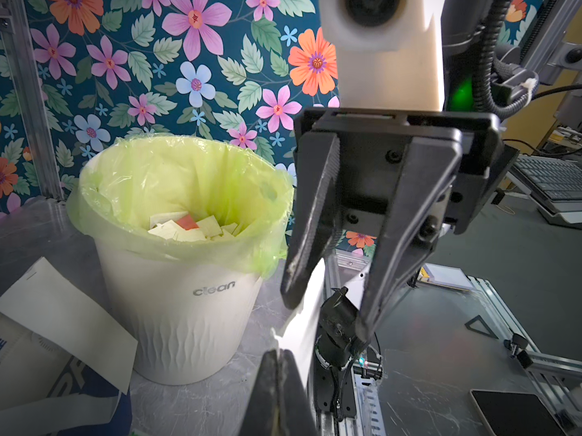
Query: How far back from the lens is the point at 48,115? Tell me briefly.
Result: Close to 64 centimeters.
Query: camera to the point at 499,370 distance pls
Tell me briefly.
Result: 64 centimeters.
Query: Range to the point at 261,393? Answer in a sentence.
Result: Its depth is about 7 centimeters.
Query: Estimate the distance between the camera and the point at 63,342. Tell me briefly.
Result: 24 centimeters, roughly.
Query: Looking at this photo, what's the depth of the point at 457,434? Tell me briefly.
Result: Somewhere near 50 centimeters.
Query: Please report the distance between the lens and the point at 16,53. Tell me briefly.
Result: 55 centimeters.
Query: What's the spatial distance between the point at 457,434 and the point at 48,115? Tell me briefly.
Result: Just about 107 centimeters.
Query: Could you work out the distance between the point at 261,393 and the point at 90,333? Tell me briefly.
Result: About 29 centimeters.
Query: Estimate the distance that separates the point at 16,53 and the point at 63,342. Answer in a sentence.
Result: It comes to 65 centimeters.
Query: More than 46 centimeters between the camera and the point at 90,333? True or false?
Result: False
